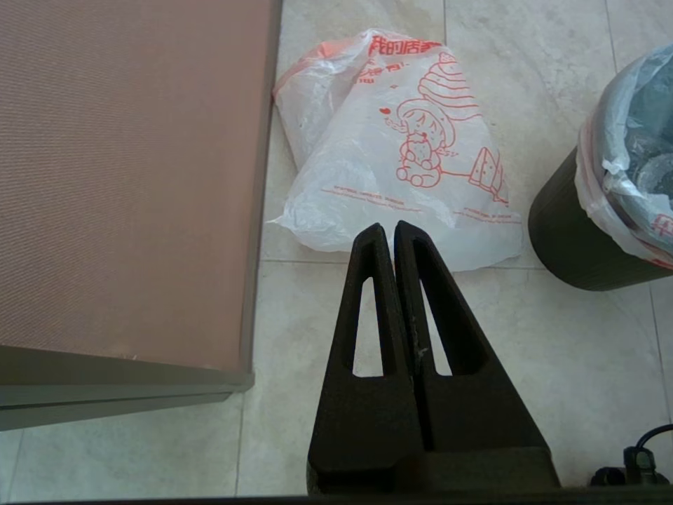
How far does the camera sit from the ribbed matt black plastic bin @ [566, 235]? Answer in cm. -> 60.4
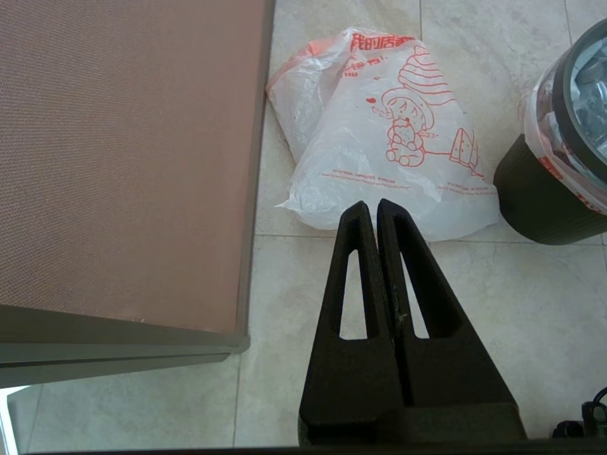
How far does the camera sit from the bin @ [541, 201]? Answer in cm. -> 56.2
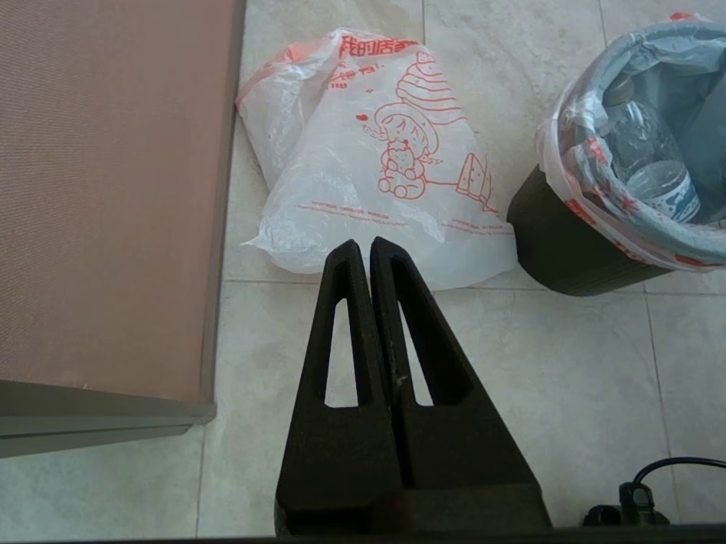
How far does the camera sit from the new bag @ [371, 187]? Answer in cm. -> 61.0
